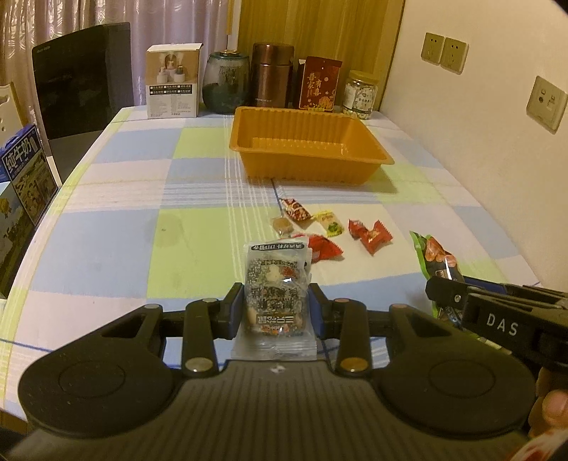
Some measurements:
Looking through the camera, the orange plastic tray near (249, 121) is about 53 centimetres away.
The distance from the camera to the brown sweet near (281, 225) is 35 centimetres.
Going straight from the nut packet near (275, 284) to the orange plastic tray near (249, 121) covers 46 centimetres.
